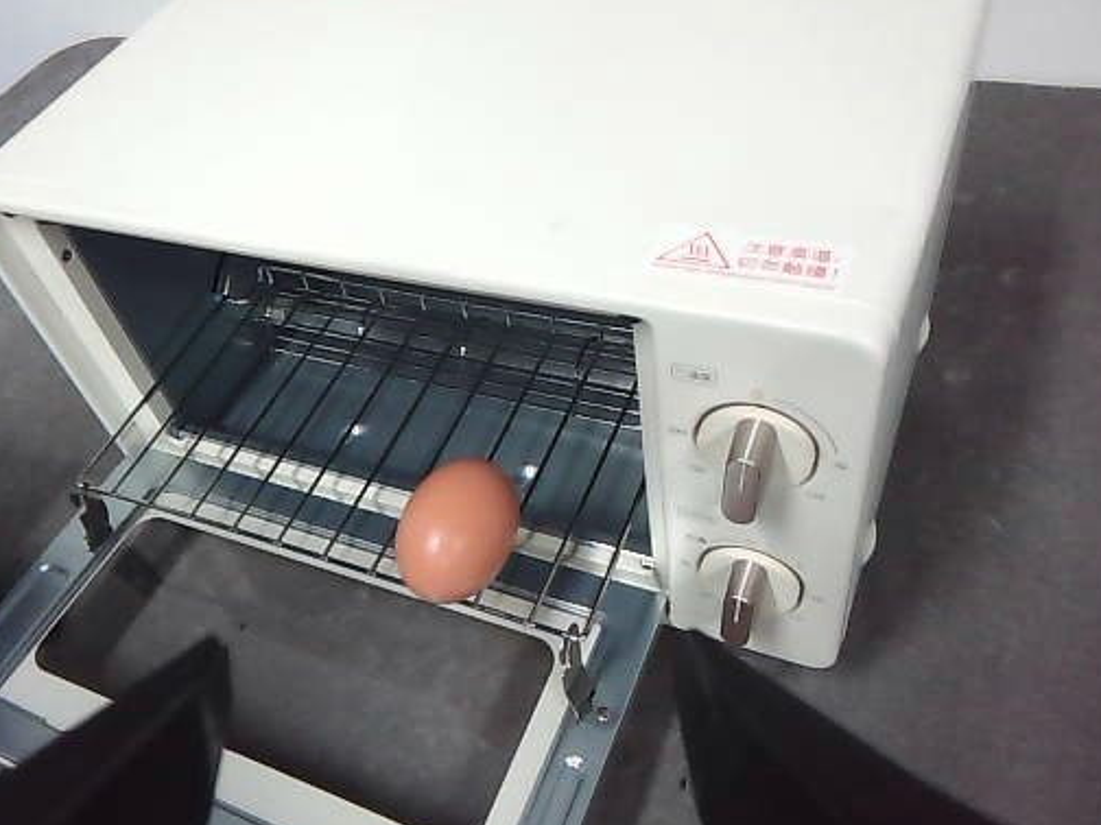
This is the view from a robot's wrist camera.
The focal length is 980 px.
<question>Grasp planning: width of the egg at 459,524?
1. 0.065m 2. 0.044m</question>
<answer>2.</answer>
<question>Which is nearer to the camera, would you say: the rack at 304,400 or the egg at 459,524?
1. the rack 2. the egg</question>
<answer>2.</answer>
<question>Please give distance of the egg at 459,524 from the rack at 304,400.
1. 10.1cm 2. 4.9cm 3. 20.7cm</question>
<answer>3.</answer>
